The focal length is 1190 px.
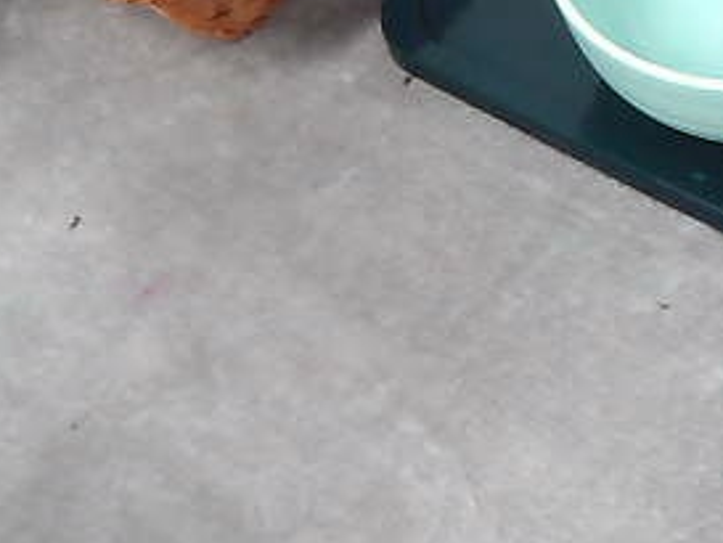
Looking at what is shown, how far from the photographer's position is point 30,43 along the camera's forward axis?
0.457m

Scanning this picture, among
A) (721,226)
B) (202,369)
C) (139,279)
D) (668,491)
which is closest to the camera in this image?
(668,491)

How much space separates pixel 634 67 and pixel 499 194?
71mm

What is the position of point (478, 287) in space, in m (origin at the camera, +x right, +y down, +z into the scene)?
(0.034, 0.005, 0.354)

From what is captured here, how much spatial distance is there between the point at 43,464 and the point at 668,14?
23.4 centimetres

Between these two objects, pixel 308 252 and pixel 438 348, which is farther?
pixel 308 252

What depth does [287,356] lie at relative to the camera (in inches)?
14.11

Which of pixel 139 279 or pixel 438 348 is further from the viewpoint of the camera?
pixel 139 279

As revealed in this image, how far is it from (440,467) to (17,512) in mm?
132

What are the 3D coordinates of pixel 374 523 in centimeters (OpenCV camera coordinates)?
(0.4, 6.9, 32.4)

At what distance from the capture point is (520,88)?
0.381 metres

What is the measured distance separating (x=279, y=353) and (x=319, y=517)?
55 mm

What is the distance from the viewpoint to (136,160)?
41.4 centimetres

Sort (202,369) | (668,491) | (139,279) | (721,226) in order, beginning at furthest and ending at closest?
(139,279) > (202,369) > (721,226) > (668,491)

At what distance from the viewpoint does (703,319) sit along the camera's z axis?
1.088 feet

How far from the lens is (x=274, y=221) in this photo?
0.386 m

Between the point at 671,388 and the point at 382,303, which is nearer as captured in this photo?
the point at 671,388

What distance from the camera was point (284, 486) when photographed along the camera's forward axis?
336 mm

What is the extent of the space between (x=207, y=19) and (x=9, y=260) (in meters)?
0.106

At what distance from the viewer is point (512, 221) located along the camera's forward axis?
36.3 centimetres

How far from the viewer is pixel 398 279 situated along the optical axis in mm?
363

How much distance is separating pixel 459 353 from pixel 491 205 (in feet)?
0.168

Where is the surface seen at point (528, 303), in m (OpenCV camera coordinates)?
(0.048, 0.009, 0.347)
